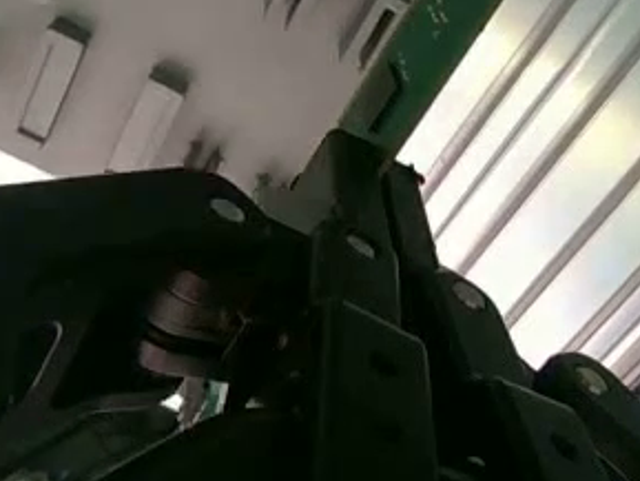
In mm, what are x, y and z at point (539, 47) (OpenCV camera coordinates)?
(96, -84, 384)

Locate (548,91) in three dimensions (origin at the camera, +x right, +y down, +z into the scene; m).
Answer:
(0.102, -0.066, 0.395)

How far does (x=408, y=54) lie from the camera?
0.17 m

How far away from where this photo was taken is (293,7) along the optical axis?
35.7 centimetres

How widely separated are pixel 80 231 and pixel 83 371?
1.8cm

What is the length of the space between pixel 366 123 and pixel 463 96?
237 millimetres

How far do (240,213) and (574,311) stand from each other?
1.205ft

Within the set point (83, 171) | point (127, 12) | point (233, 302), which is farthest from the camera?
point (83, 171)

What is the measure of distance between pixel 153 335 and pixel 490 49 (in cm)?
30.5

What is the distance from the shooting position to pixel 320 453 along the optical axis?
0.08 metres

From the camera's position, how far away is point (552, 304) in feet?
1.49

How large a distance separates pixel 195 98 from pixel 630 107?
0.20 m

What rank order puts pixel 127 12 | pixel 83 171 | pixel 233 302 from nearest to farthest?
1. pixel 233 302
2. pixel 127 12
3. pixel 83 171

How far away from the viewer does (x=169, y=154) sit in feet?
1.33

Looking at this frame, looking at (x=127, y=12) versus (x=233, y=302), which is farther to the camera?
(x=127, y=12)

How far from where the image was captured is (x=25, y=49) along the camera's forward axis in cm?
38.3

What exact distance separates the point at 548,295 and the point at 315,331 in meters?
0.37

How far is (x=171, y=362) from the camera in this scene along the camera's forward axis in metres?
0.11

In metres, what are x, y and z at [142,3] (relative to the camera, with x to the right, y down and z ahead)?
(-0.075, -0.101, 0.371)

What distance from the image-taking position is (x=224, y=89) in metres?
0.39

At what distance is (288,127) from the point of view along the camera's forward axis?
0.40 m
